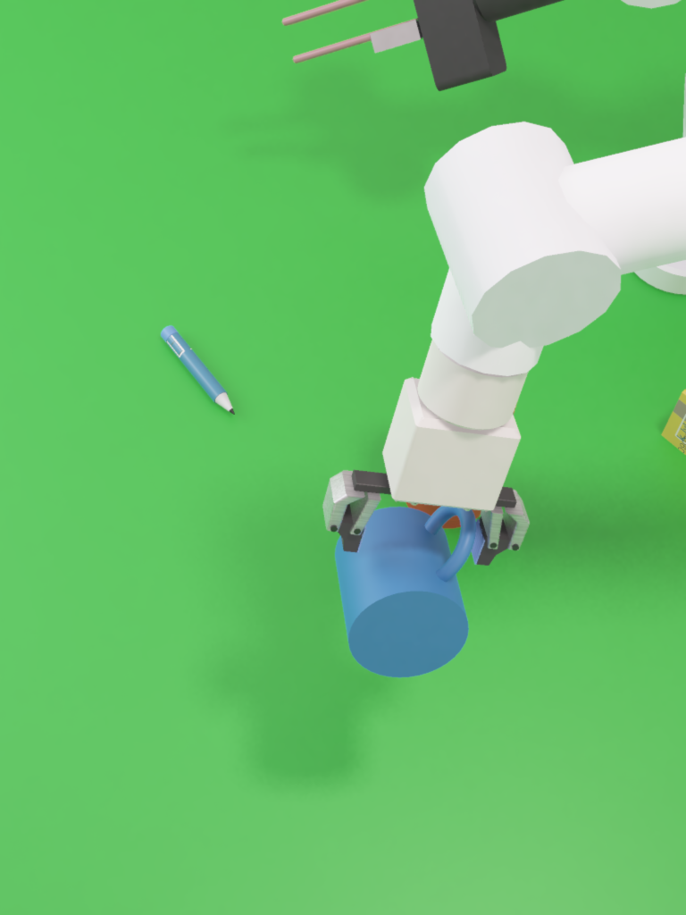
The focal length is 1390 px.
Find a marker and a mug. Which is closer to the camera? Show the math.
Marker: at (196, 367), depth ~ 126.4 cm
Mug: at (405, 591), depth ~ 86.1 cm
Depths: 86.1 < 126.4
Answer: mug
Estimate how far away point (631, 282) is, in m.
1.363
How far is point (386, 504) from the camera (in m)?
1.219
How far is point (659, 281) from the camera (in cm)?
134.7
